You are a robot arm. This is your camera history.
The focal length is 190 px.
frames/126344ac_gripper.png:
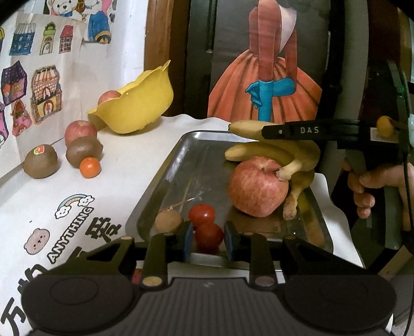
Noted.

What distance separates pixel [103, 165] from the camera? About 281 millimeters
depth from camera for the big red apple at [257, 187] About 181 millimeters
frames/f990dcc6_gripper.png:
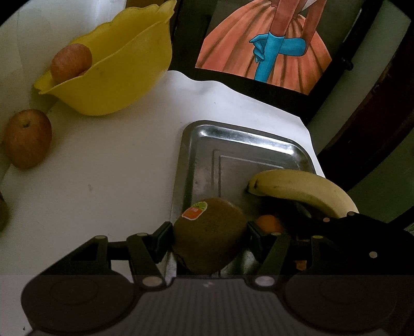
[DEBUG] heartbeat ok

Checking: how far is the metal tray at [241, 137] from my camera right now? About 278 millimeters
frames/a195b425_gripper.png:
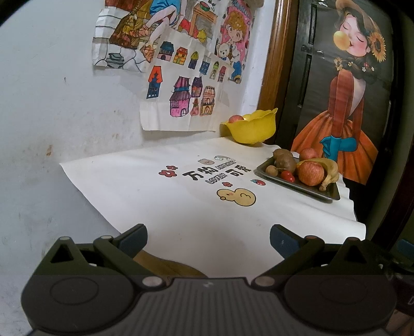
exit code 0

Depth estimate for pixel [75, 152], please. About 289 millimeters
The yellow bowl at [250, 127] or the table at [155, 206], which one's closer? The table
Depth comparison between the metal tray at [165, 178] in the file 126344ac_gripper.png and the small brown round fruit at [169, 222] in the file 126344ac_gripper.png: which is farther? The metal tray
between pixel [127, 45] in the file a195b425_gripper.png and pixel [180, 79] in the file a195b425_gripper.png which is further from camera Pixel [180, 79] in the file a195b425_gripper.png
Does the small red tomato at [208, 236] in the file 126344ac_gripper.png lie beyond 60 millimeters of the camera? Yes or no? Yes
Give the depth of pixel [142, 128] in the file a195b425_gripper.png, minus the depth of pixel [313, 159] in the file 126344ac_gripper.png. 215 millimeters
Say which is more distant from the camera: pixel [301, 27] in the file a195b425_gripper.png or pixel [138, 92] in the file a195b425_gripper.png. Pixel [301, 27] in the file a195b425_gripper.png
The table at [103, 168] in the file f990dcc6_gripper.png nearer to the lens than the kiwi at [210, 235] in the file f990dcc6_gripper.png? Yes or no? No
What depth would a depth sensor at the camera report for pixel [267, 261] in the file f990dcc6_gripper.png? About 73 millimeters
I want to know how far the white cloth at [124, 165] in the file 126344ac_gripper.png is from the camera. About 285 millimeters
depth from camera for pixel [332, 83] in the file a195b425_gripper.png About 815 millimeters
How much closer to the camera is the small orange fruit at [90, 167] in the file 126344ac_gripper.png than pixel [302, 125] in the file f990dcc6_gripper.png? 152 millimeters
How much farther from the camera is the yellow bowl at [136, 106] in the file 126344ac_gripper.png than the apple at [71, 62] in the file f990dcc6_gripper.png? 166 millimeters
